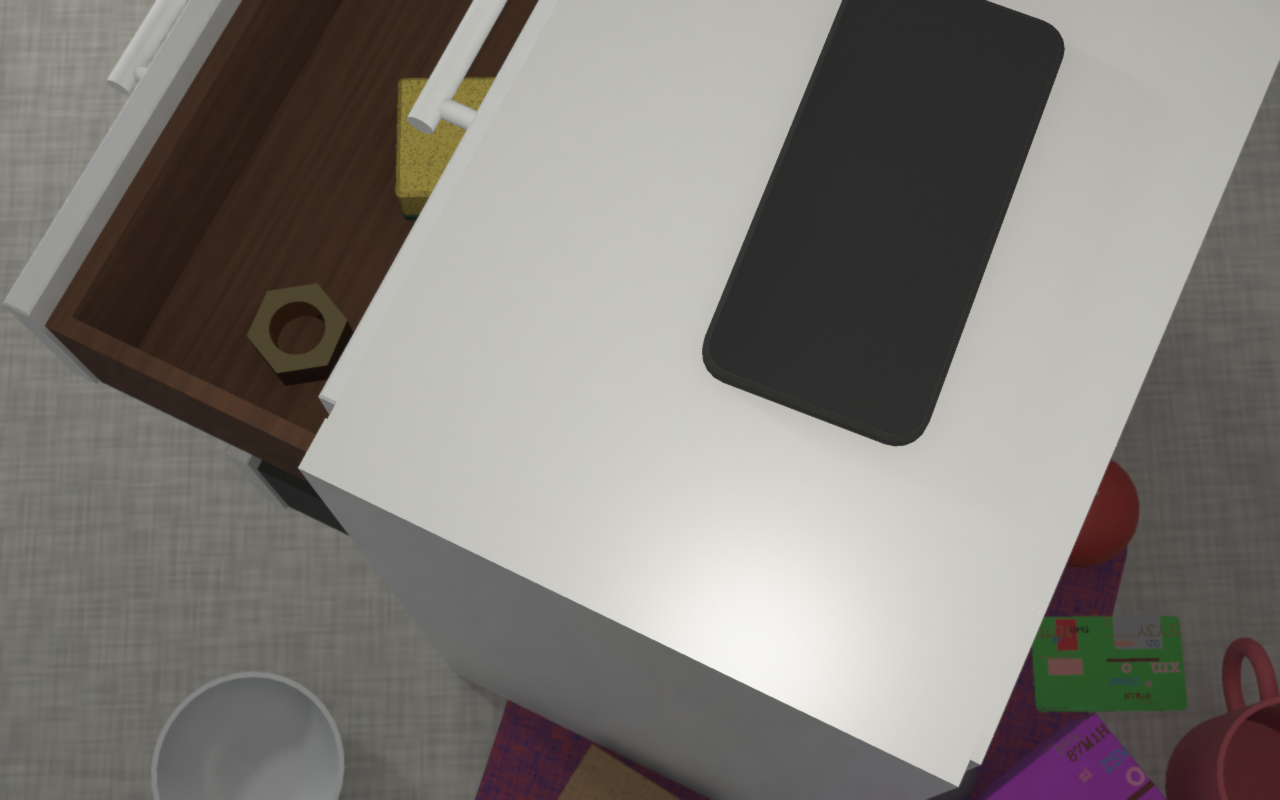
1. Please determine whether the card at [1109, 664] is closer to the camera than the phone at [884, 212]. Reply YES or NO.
NO
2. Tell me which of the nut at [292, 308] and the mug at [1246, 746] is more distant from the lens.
The more distant is the mug.
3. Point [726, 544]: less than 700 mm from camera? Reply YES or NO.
YES
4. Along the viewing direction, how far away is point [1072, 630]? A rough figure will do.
It's roughly 1026 mm from the lens.
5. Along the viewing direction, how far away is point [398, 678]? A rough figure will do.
That's 1019 mm.
